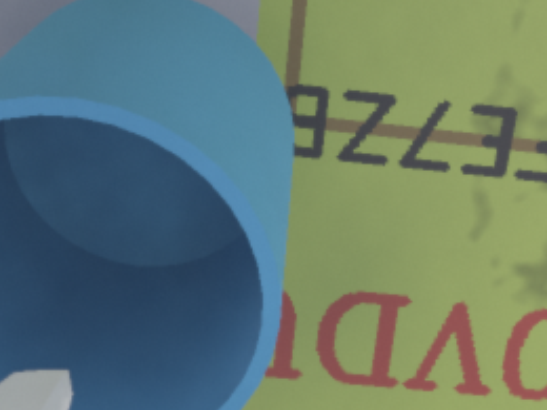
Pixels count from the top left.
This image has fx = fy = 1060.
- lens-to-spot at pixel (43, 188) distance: 25.9 cm
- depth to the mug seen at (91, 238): 26.4 cm
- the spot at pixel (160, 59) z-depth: 19.6 cm
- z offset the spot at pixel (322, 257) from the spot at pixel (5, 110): 10.0 cm
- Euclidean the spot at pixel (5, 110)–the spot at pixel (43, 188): 9.4 cm
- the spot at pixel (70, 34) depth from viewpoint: 20.5 cm
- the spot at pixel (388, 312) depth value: 27.3 cm
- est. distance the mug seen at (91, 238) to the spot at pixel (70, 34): 7.1 cm
